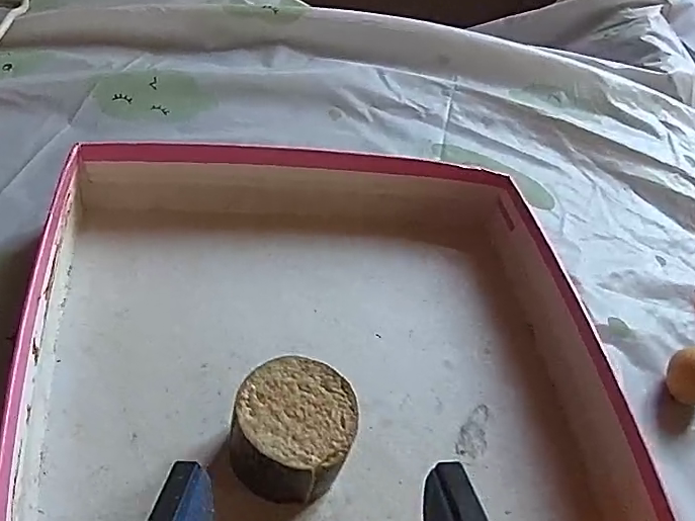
What are the coordinates, in millimetres, of the tan cut chunk in a camera-centered frame with axes x right, y down, z forward?
(-6, 32, 166)

